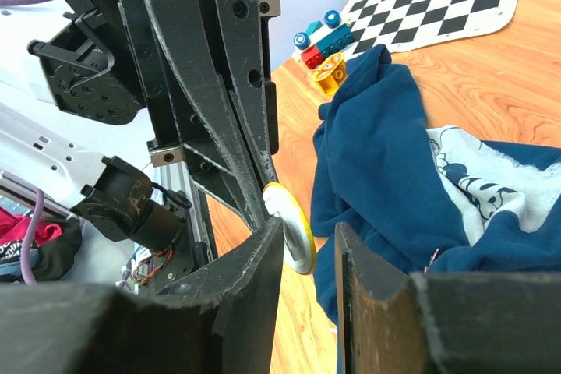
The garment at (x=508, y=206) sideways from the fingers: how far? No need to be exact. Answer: 12 centimeters right.
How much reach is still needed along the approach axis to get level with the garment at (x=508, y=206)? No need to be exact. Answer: Roughly 4 centimeters.
